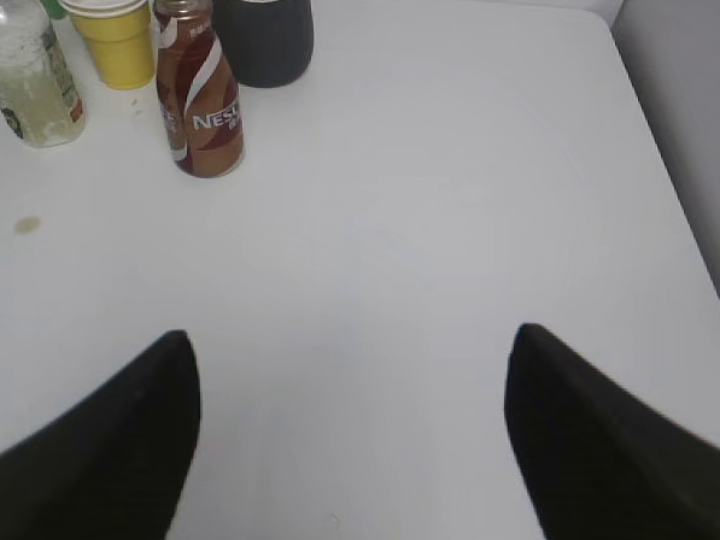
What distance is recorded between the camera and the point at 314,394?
1.196 feet

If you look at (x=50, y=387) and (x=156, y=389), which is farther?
(x=50, y=387)

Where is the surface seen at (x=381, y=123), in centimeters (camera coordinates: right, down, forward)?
(1.9, -12.7, 50.7)

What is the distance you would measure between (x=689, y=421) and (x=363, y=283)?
222 mm

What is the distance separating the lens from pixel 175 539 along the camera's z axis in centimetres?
31.4

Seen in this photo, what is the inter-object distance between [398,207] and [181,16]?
7.84 inches

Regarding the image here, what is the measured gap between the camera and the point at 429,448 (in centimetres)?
35.1

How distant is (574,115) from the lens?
531 mm

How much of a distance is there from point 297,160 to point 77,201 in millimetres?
165

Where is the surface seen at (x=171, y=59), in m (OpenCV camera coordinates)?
(-0.121, -0.135, 0.379)

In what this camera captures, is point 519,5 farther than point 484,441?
Yes

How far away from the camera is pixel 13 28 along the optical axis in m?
0.388

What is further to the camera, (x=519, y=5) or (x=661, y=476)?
(x=519, y=5)

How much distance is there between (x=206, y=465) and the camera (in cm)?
33.7

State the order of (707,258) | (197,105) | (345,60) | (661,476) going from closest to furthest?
1. (661,476)
2. (197,105)
3. (707,258)
4. (345,60)

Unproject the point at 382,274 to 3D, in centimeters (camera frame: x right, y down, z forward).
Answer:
(1.6, 0.3, 41.8)

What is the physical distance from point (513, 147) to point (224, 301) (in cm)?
27.4

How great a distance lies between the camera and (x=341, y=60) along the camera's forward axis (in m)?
0.554

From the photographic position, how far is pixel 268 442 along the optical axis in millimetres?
346

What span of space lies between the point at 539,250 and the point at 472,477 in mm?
179

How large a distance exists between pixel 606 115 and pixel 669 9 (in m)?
0.121

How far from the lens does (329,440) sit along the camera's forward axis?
35.0cm

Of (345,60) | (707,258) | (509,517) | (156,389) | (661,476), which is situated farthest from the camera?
(345,60)
